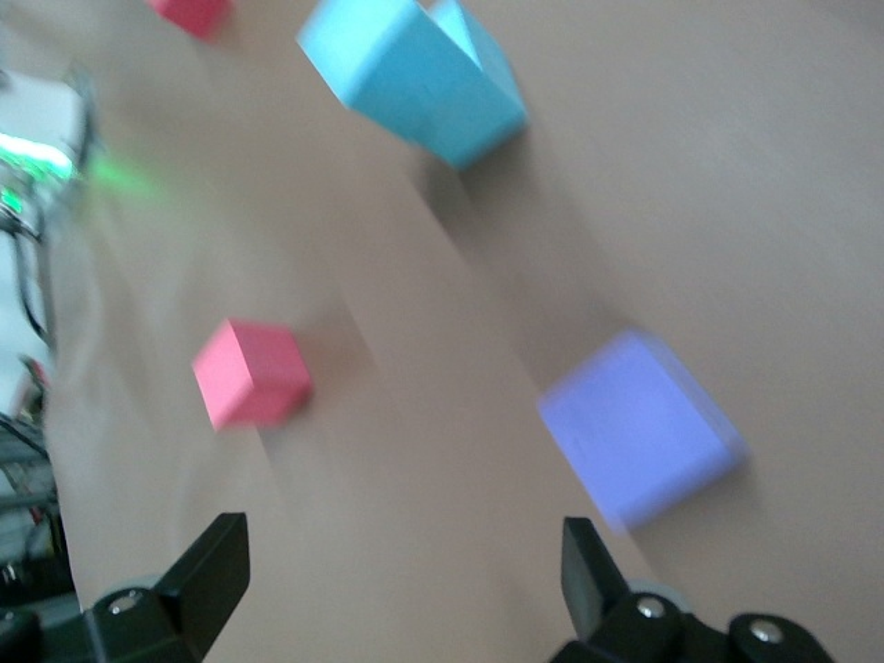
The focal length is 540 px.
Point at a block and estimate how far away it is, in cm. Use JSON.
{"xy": [253, 379], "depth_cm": 38.8}
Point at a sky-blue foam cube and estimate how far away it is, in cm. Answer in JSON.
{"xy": [424, 72], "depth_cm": 29.9}
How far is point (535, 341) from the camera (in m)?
0.329
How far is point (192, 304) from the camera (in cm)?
55.3
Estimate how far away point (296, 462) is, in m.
0.441
